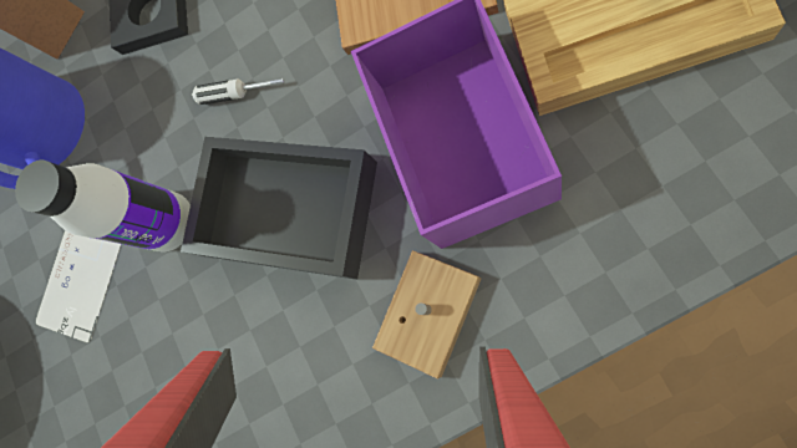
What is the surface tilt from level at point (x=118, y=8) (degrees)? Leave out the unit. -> 0
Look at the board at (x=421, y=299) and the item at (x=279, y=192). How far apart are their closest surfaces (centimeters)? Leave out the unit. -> 3
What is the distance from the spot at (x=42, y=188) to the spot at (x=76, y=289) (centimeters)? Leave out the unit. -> 15
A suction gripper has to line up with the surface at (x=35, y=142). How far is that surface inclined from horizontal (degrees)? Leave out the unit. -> 90
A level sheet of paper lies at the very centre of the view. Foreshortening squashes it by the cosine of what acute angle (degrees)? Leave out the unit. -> 18
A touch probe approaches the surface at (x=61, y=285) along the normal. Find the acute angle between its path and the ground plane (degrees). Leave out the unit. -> 90
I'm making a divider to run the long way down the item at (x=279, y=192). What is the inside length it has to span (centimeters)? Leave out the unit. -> 10
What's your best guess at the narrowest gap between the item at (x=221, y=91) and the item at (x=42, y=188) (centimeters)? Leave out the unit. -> 7
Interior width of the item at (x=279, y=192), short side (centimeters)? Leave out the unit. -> 7
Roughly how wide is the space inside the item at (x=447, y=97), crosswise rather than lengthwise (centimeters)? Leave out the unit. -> 8
